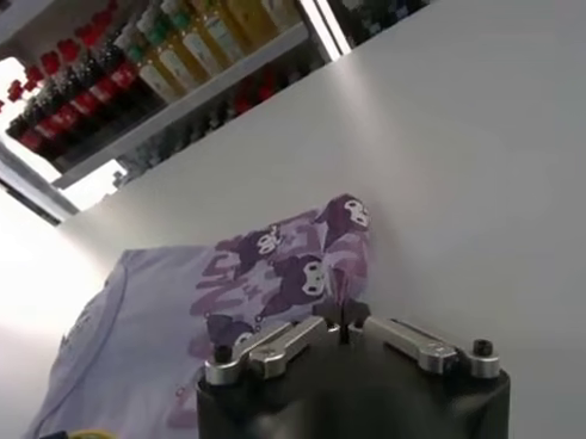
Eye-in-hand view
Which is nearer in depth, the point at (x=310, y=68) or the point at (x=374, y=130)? The point at (x=374, y=130) is the nearer one.
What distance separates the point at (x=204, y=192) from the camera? Depth: 0.463 meters.
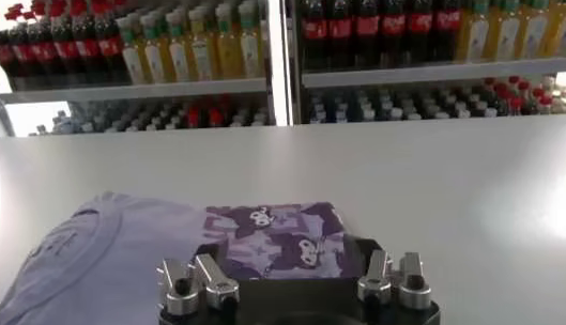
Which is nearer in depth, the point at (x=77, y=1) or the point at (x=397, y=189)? The point at (x=397, y=189) is the nearer one.
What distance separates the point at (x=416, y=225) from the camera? Depth: 0.335 meters.
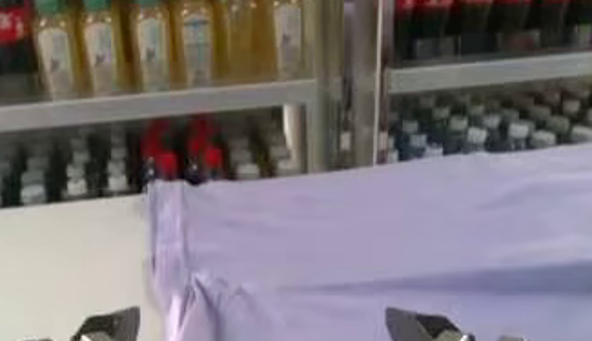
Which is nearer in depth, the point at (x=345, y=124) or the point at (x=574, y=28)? The point at (x=345, y=124) is the nearer one.
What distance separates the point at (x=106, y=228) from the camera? Depth: 0.386 meters.
